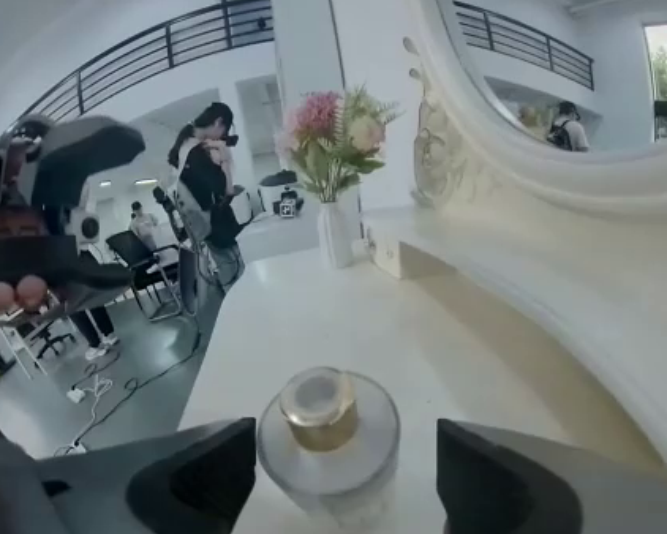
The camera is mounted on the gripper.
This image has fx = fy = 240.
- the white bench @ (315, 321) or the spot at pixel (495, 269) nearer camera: The spot at pixel (495, 269)
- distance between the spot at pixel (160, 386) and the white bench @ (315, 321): 66 inches
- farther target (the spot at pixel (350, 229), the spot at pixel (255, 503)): The spot at pixel (350, 229)
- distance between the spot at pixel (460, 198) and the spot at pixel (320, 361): 12 inches
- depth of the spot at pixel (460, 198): 13 inches
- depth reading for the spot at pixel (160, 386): 51 inches
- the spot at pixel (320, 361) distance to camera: 9 inches
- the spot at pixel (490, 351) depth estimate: 8 inches
